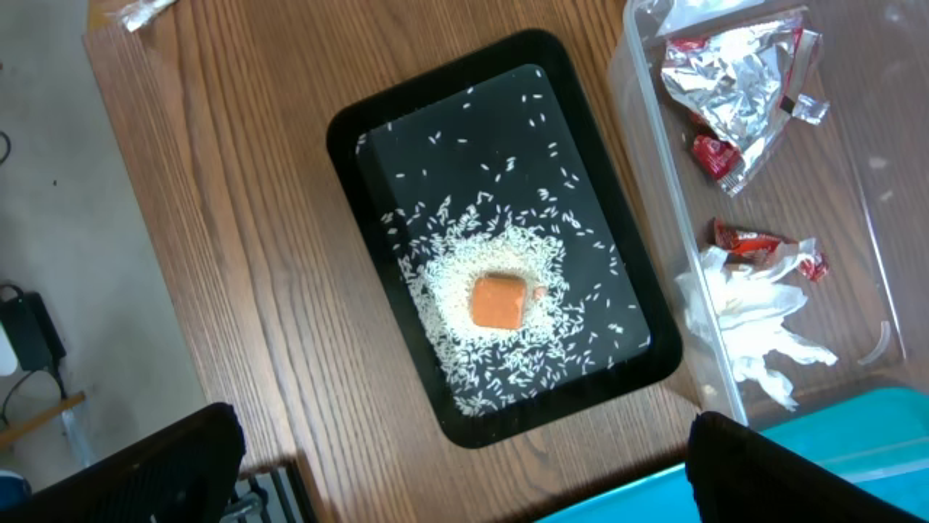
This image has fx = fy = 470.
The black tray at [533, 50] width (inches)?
7.9 inches

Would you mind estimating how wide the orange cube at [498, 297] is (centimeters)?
4.0 centimeters

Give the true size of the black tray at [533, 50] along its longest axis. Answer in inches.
11.4 inches

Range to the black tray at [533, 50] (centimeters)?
36.6 centimeters

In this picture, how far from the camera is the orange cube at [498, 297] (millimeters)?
355 millimeters

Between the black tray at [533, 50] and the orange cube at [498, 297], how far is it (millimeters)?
193 millimeters

